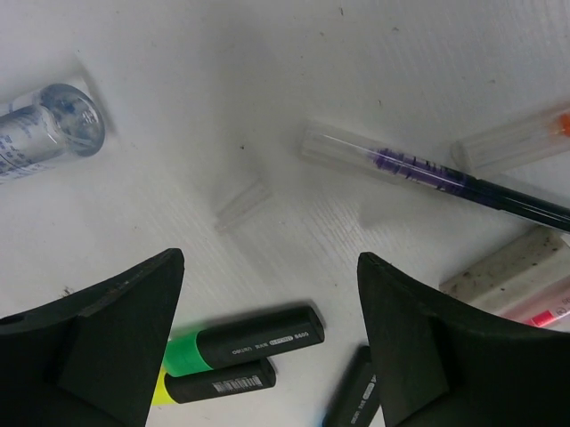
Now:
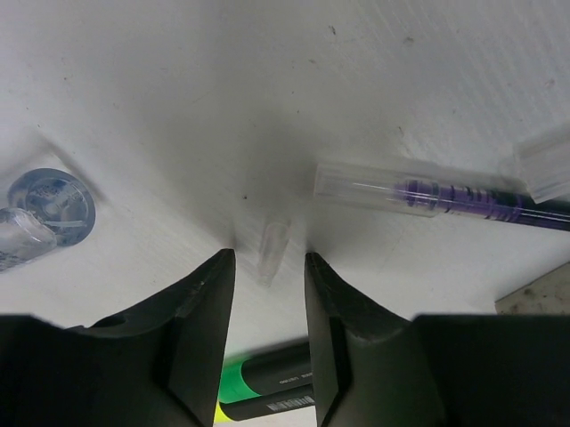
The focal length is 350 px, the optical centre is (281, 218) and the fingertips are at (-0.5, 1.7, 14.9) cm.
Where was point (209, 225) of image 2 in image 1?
[202, 172]
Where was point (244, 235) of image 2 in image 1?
[232, 186]
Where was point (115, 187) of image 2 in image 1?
[127, 121]
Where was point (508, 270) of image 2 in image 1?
[452, 251]
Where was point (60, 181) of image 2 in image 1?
[78, 98]
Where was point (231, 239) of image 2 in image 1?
[218, 189]
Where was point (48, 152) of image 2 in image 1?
[78, 76]
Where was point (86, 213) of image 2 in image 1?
[97, 135]
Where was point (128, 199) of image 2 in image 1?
[136, 134]
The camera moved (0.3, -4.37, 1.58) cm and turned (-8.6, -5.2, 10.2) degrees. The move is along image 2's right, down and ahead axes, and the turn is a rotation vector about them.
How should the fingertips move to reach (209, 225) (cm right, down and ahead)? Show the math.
Same point in image 1: (202, 172)
Lens distortion: small
Corrected for the turn = (202, 172) rotated by (8.6, 5.2, -10.2) degrees = (221, 131)
Shift in y = 131 - 225 = -94 px
Pixels from centre = 131 - 218 = -87 px
Depth = (focal length * move down - pixels from centre * move ahead) / shift = (350 * (-4.37) - (-87) * 1.58) / (-94) = (-1529.5 - (-137.46)) / (-94) = -1392.04 / (-94) = 14.8 cm
Right of the camera = (x - centre x) * depth / focal length = (209 - 281) * 14.8 / 350 = -3.0 cm
Down from the camera = (y - centre y) * depth / focal length = (225 - 218) * 14.8 / 350 = 0.3 cm
From the fingertips = (right, down, depth) - fingertips = (-3.0, 0.3, 14.8) - (-0.5, 1.7, 14.9) = (-2.5, -1.4, -0.1) cm
Would closing now pinch that exact spot? maybe
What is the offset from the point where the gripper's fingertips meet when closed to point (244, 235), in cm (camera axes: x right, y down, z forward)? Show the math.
Same point in image 1: (232, 186)
Lens distortion: small
Corrected for the turn = (232, 186) rotated by (8.6, 5.2, -10.2) degrees = (254, 139)
Shift in y = 139 - 235 = -96 px
Pixels from centre = 139 - 218 = -79 px
Depth = (focal length * move down - pixels from centre * move ahead) / shift = (350 * (-4.37) - (-79) * 1.58) / (-96) = (-1529.5 - (-124.82)) / (-96) = -1404.68 / (-96) = 14.6 cm
Right of the camera = (x - centre x) * depth / focal length = (244 - 281) * 14.6 / 350 = -1.5 cm
Down from the camera = (y - centre y) * depth / focal length = (235 - 218) * 14.6 / 350 = 0.7 cm
From the fingertips = (right, down, depth) - fingertips = (-1.5, 0.7, 14.6) - (-0.5, 1.7, 14.9) = (-1.0, -1.0, -0.3) cm
Would closing now pinch that exact spot? maybe
